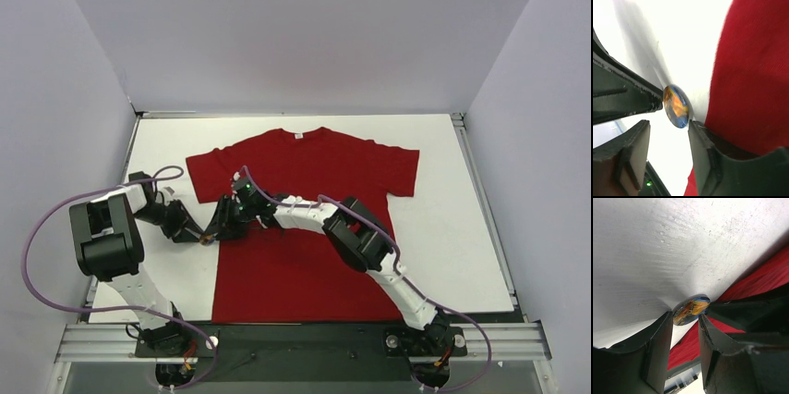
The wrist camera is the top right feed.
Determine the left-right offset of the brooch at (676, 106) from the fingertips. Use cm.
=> right 0.9
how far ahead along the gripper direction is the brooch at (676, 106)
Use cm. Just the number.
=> 0.9
